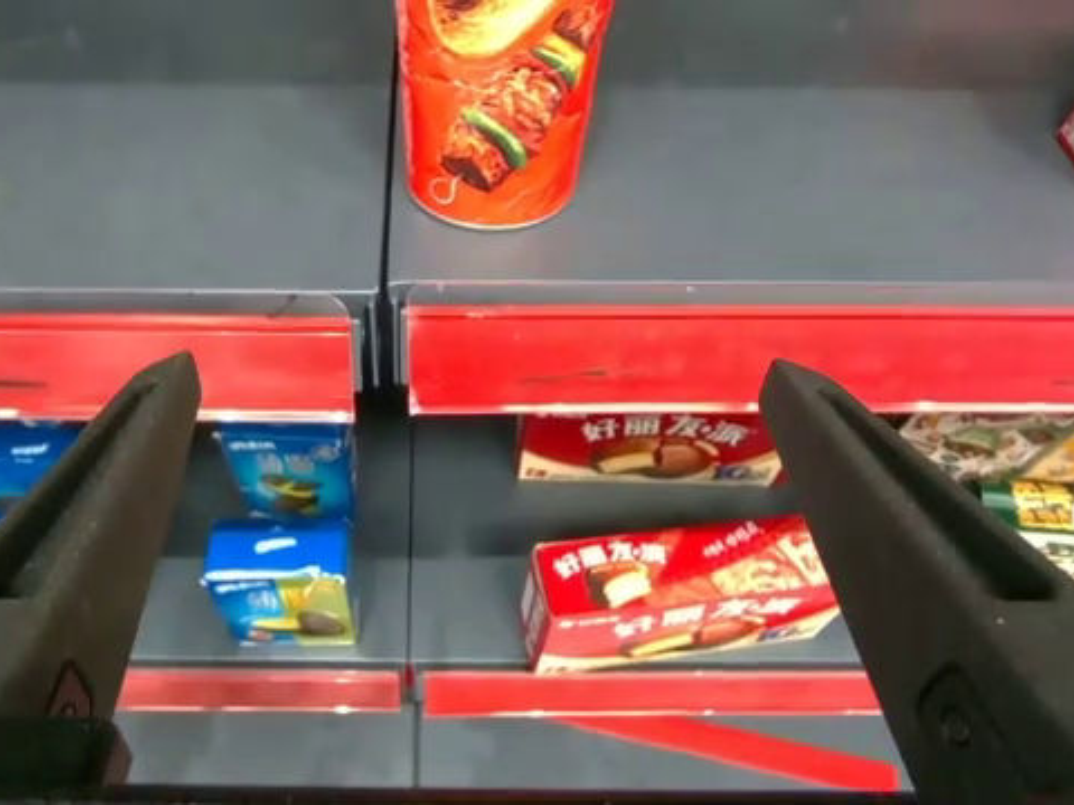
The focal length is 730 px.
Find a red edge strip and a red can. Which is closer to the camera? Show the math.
Red edge strip: at (34, 365), depth ≈ 25.2 cm
Red can: at (500, 112), depth ≈ 22.7 cm
Compare the depths: 22.7 < 25.2
Closer: red can
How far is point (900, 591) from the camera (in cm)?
8.7
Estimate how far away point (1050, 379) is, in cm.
25.0
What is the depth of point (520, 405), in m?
0.254
